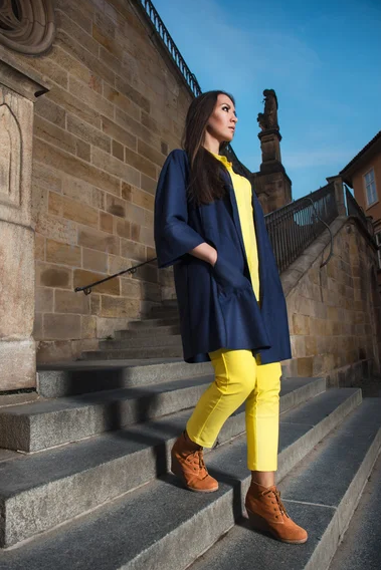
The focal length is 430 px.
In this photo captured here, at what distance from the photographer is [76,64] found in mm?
6314

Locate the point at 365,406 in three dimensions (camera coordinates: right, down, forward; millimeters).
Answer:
(1976, 1379, 4804)

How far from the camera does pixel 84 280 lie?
597cm

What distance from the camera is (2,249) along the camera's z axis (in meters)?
2.47

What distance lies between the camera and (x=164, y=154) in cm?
818

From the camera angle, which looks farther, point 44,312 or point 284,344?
point 44,312

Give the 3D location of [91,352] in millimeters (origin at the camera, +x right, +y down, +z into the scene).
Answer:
(-1262, 869, 5476)

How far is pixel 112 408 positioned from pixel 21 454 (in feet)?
1.88

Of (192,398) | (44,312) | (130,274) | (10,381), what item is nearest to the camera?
(10,381)

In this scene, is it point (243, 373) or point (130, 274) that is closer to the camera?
point (243, 373)

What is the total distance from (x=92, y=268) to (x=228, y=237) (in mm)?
4647

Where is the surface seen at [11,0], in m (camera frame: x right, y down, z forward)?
(-2.47, -3.93, 5.95)

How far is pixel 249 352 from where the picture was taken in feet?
5.49

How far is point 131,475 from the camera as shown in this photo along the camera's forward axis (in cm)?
188

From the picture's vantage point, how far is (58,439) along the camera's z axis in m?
2.08

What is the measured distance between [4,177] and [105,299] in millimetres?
3808

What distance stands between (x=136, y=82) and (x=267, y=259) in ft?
22.3

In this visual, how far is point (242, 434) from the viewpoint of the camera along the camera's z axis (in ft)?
9.75

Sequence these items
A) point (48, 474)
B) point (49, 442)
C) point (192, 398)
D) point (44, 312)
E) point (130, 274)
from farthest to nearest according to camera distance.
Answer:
point (130, 274)
point (44, 312)
point (192, 398)
point (49, 442)
point (48, 474)

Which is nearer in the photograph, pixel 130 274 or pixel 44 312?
pixel 44 312

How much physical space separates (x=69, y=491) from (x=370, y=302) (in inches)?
487

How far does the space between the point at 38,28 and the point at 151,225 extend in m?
3.22

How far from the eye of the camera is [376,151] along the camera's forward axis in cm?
2432
